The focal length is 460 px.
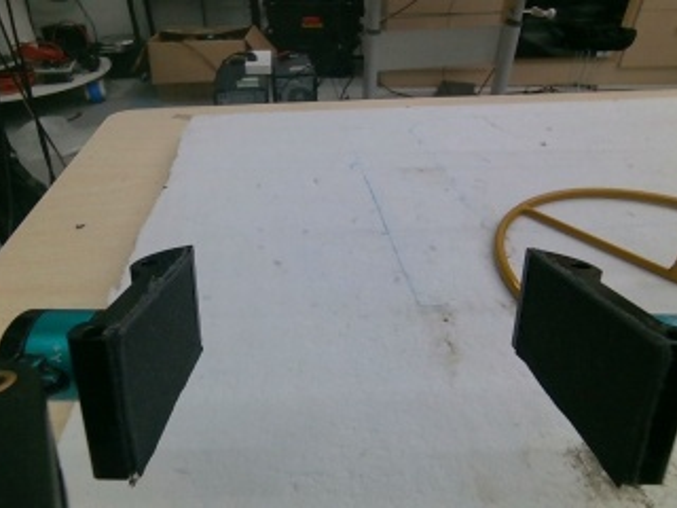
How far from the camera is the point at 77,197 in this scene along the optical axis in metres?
0.33

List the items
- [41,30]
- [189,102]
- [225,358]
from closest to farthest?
[225,358] < [189,102] < [41,30]

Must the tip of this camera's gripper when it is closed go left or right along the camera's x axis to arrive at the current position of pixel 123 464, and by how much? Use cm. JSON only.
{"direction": "left", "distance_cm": 3.7}

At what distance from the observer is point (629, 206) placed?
0.933 feet

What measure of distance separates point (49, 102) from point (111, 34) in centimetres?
71.2

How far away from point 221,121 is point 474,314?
0.941 ft

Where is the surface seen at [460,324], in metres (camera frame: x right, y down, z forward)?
(0.052, 0.031, 0.202)

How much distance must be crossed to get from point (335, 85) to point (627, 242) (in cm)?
258.0

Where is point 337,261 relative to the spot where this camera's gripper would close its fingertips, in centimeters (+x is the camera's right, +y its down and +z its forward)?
(-0.4, -0.4, 12.3)

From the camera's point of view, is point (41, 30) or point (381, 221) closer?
point (381, 221)

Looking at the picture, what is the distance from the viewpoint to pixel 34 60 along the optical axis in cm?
225.6

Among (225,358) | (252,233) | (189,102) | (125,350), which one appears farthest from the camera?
(189,102)

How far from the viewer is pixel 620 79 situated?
269.2cm

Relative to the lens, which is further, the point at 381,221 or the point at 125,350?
the point at 381,221

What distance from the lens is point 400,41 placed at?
70.35 inches

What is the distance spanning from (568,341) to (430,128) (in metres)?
0.32

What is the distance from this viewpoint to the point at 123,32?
9.337 ft

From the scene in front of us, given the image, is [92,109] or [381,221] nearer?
[381,221]

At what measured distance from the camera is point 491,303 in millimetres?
214

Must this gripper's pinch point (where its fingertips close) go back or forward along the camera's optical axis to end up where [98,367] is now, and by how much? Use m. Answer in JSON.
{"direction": "back", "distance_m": 0.048}

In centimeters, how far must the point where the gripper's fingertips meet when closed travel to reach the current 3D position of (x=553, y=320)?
4.5

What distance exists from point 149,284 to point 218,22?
330.9cm

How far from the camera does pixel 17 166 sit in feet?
3.54

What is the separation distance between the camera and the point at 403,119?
40.0 centimetres

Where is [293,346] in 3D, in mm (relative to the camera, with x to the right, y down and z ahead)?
(-19, 38, 191)

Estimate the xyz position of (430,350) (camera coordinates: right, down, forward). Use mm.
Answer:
(37, 39, 190)

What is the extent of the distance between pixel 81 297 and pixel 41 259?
52mm
